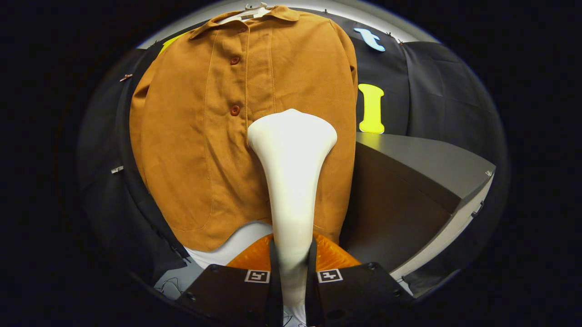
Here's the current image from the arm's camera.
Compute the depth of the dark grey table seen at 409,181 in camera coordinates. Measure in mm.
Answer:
Around 102 mm
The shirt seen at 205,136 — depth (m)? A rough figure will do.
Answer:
Around 0.18 m
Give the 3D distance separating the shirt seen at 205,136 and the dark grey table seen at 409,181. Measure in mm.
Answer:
Around 246 mm
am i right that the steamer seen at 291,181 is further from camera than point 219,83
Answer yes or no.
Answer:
No
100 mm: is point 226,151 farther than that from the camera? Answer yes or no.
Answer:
Yes
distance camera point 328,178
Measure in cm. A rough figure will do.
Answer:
Around 20 cm
